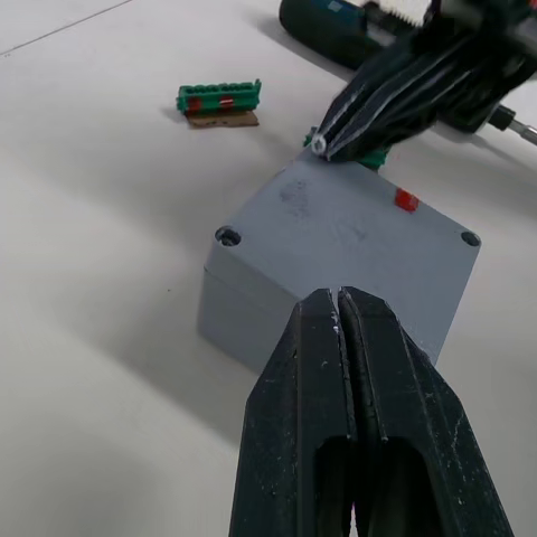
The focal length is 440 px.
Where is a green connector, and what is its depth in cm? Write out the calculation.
Position in the image: (217, 97)
Edges: (176, 101), (259, 94)
Size in pixels = √((259 - 176)² + (101 - 94)²) = 83 px
Real size ≈ 4.8 cm
Distance = focal length × real size / size in pixels = 440 × 4.8 / 83 = 25.4 cm
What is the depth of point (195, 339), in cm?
17.1
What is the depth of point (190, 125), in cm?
25.2
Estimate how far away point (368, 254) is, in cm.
14.4
